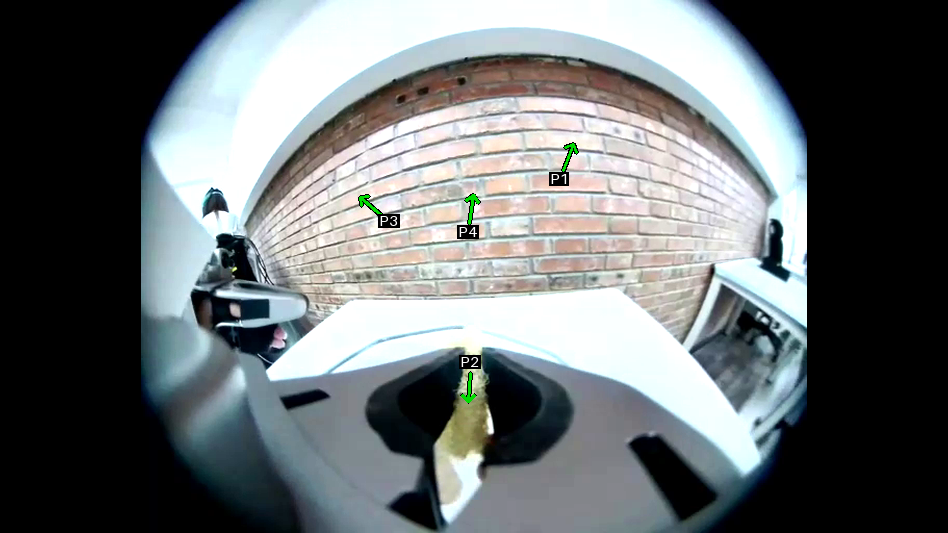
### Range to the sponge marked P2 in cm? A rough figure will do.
9cm

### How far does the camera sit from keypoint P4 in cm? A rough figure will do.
41cm

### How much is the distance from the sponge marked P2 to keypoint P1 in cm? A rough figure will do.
56cm

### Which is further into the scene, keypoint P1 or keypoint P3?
keypoint P3

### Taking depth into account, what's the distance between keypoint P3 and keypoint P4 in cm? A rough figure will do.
40cm

